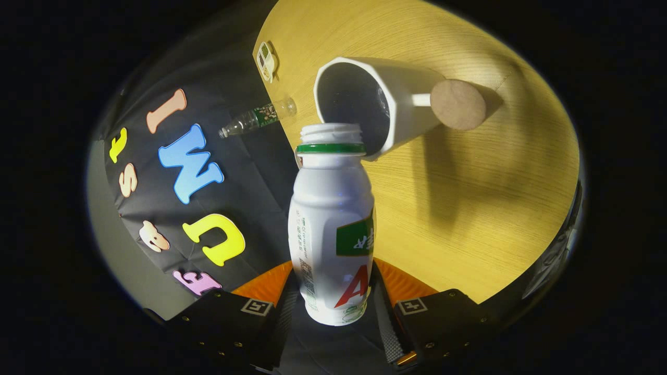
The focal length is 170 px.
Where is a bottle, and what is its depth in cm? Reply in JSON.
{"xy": [332, 212], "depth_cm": 8.2}
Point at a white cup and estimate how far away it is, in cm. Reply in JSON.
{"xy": [346, 110], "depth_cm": 13.5}
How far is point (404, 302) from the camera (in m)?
0.064
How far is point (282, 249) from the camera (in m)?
0.825
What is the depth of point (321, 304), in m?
0.095
